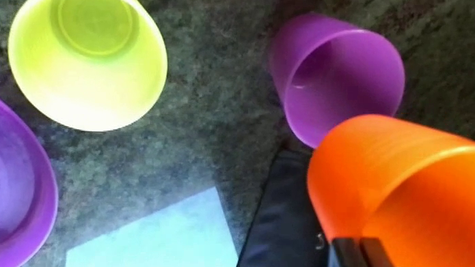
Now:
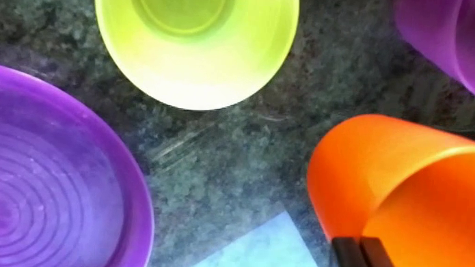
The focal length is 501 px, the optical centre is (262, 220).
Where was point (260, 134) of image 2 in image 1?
[155, 139]
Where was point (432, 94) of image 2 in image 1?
hidden
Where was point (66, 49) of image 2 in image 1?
out of view
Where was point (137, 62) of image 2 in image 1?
[41, 87]
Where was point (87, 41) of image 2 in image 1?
hidden
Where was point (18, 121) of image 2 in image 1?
out of view
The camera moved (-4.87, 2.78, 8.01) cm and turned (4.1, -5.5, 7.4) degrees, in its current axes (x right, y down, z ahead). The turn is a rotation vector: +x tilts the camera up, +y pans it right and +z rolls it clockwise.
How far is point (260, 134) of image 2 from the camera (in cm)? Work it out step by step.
Same point in image 1: (155, 139)
Lens distortion: small
Corrected for the turn = (155, 139) rotated by (-4.1, 5.5, -7.4) degrees = (198, 187)
Parallax in x = 198 − 260 = -62 px
Pixels from centre = 198 − 262 = -64 px
Depth = (focal length × move right − pixels from centre × move ahead) ÷ parallax = (501 × (-4.87) − (-64) × 8.01) ÷ (-62) = (-2439.87 − (-512.64)) ÷ (-62) = -1927.23 ÷ (-62) = 31.1 cm
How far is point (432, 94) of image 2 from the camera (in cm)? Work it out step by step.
Same point in image 1: hidden, so can't triangulate
Depth by eye ≈ 32.4 cm
